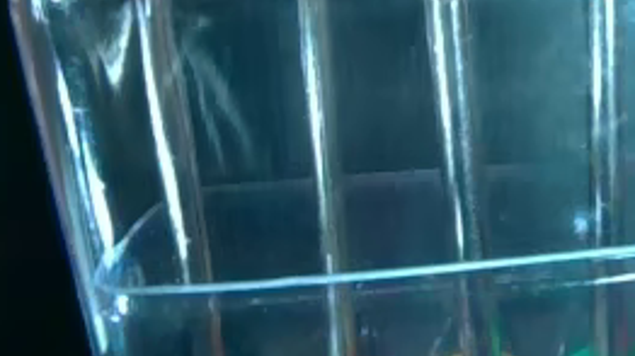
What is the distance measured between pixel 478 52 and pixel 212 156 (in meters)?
0.02

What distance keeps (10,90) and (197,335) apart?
0.458 ft

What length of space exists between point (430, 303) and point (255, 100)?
23 mm

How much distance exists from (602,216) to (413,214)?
16mm

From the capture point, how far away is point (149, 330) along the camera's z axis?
73 mm

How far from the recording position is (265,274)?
0.07 meters

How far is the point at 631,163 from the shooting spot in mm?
64

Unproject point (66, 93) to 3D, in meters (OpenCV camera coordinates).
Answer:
(-0.020, -0.007, 0.067)

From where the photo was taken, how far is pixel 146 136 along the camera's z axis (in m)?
0.07

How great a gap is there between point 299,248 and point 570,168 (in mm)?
24

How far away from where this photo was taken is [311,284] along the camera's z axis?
69 mm

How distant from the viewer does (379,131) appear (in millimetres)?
65

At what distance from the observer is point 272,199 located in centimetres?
6.8

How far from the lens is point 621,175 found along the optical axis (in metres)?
0.06

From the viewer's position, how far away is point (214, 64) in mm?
64

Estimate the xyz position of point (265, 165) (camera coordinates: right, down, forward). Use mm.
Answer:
(-4, -1, 67)

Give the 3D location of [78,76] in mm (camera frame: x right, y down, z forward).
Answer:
(-19, -8, 66)
